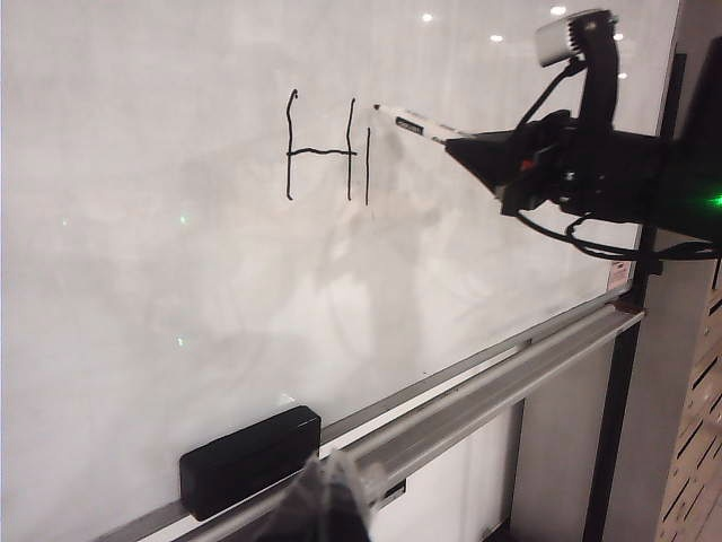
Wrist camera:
Question: Can you estimate how far the black eraser block at pixel <249, 459> is from the marker at pixel <413, 123>? I need it in cm.
Answer: I'd say 31.2 cm.

Question: Depth reading at the point at <240, 314>? I need it in cm.
Answer: The depth is 41.5 cm.

Question: Based on this photo, what's the distance between the whiteboard tray at pixel <485, 391> and the point at <411, 513>? I need it in cm.
Answer: It's about 72.1 cm.

Question: In the actual world, the point at <478, 461> is how far from the point at <240, 314>? I need it in cm.
Answer: Approximately 118.7 cm.

Question: Order the whiteboard tray at pixel <485, 391> and the black eraser block at pixel <249, 459> by distance to the camera: which is closest?
Answer: The black eraser block, it seems.

Question: Is the point at <411, 513> at a shallower depth than the point at <404, 28>? (Y/N)
Answer: N

Question: Please verify whether the lens is less than 80 cm from the marker at pixel <413, 123>. (Y/N)
Answer: Y

